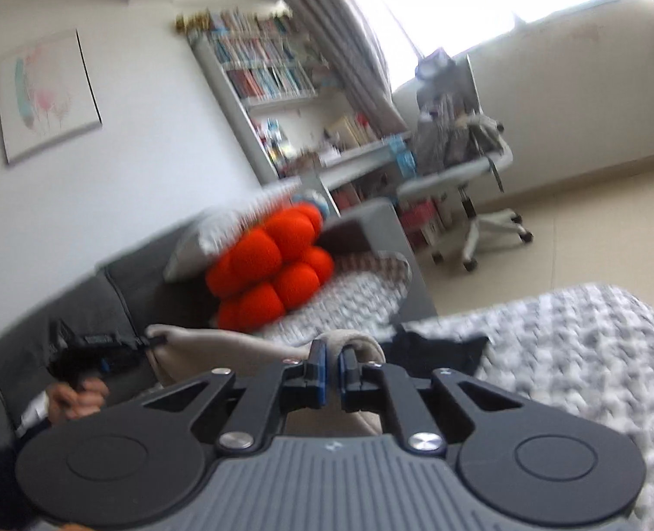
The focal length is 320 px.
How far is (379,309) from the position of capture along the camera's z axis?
74.6 centimetres

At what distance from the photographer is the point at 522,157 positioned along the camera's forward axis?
1734 millimetres

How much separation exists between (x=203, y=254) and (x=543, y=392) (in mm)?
747

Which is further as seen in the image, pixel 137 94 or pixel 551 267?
pixel 137 94

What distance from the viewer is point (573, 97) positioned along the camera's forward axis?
52.14 inches

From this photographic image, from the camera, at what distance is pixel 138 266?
1012 mm

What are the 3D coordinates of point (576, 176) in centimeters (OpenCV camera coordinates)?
(158.3, -57.5, 154.0)

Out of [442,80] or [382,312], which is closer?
[382,312]

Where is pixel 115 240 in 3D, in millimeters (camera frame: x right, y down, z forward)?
(-875, -107, 1121)

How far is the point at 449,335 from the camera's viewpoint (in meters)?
0.359

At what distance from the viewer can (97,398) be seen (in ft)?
1.056

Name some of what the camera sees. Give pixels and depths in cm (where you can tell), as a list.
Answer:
- office chair (467, 173): 129.9 cm
- tiled floor (567, 225): 127.7 cm
- beige garment (225, 351)
- dark garment (437, 346): 32.9 cm

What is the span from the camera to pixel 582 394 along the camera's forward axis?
7.14 inches

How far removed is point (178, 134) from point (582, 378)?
5.571ft

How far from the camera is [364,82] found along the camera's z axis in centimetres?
197.5

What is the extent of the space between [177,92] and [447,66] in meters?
1.457

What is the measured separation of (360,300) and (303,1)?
7.639 feet

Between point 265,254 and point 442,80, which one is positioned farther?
point 442,80
